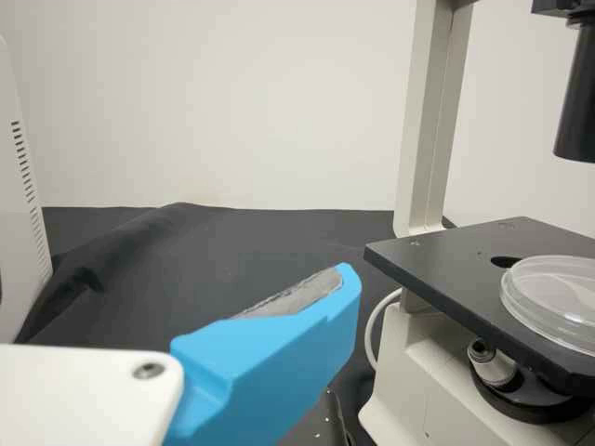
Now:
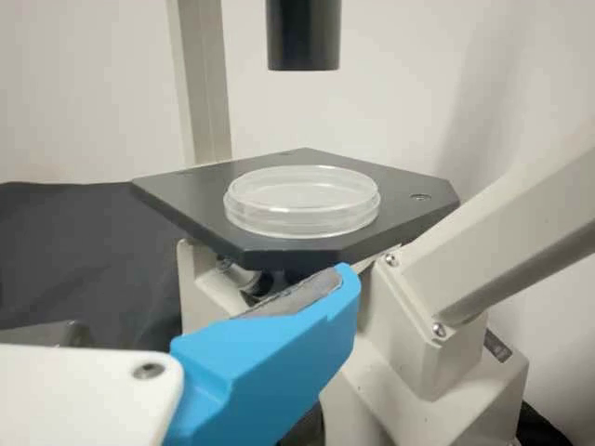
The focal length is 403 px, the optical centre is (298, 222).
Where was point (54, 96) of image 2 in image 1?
[226, 130]
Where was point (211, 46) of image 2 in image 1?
[443, 116]
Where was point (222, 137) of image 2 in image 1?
[435, 202]
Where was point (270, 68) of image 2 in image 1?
[558, 155]
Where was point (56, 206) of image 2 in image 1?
[221, 230]
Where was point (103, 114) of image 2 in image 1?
[264, 148]
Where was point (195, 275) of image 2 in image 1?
[407, 343]
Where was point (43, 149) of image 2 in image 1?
[209, 176]
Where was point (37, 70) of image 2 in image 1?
[216, 107]
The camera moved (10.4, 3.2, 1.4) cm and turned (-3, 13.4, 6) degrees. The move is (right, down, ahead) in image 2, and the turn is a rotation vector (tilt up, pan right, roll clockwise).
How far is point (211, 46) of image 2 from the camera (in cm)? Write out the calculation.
In image 1: (443, 116)
Lens distortion: small
With the camera's turn undone = (443, 116) rotated by (3, -13.4, -6) degrees = (332, 90)
Shift in x = 332 - 211 = 121 px
Pixels from centre = 332 - 298 = 34 px
Depth = (focal length × move right - pixels from centre × move ahead) / shift = (403 × 10.4 - 34 × 1.4) / 121 = (4191.2 - 47.6) / 121 = 4143.6 / 121 = 34.2 cm
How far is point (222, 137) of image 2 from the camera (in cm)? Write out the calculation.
In image 1: (435, 202)
Lens distortion: small
With the camera's turn undone = (435, 202) rotated by (3, -13.4, -6) degrees = (333, 173)
Shift in x = 333 - 222 = 111 px
Pixels from centre = 333 - 298 = 35 px
Depth = (focal length × move right - pixels from centre × move ahead) / shift = (403 × 10.4 - 35 × 1.4) / 111 = (4191.2 - 49) / 111 = 4142.2 / 111 = 37.3 cm
